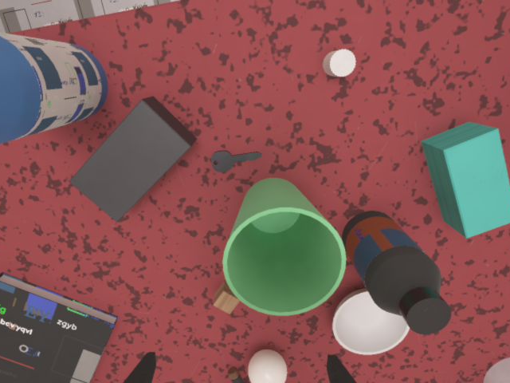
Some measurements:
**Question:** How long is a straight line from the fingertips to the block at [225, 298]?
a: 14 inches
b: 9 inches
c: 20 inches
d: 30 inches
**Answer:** b: 9 inches

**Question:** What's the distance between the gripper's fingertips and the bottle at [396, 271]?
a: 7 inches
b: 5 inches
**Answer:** a: 7 inches

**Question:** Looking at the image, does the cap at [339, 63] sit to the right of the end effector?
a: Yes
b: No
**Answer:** a: Yes

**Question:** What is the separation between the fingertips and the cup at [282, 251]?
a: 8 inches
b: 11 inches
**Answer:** a: 8 inches

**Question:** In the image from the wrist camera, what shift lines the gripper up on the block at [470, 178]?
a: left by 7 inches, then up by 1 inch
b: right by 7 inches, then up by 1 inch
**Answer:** b: right by 7 inches, then up by 1 inch

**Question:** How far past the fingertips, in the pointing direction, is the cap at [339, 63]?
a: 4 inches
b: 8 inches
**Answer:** b: 8 inches

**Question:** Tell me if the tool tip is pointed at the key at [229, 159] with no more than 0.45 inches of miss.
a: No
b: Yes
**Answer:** a: No

